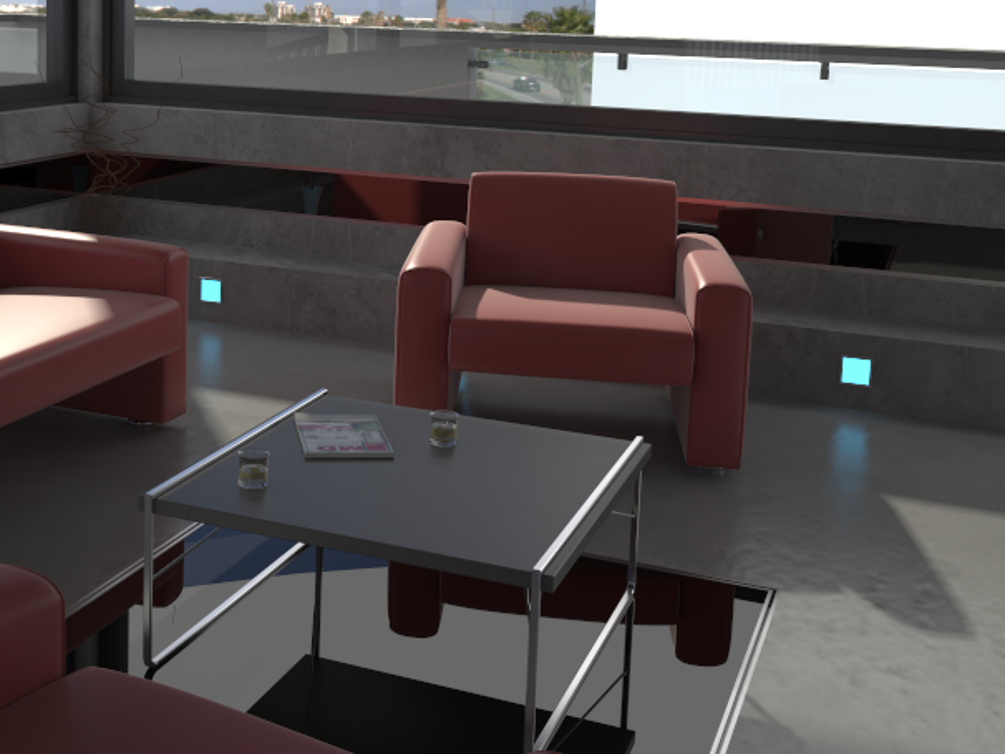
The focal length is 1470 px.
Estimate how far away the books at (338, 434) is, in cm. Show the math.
Opposite edges: (299, 437), (386, 436)
Actual span ~ 23.2 cm
Span in pixels = sqrt((386 - 299)**2 + (437 - 436)**2) = 87 px
Distance = focal length * actual span / span in pixels = 1470 * 23.2 / 87 = 392.0 cm
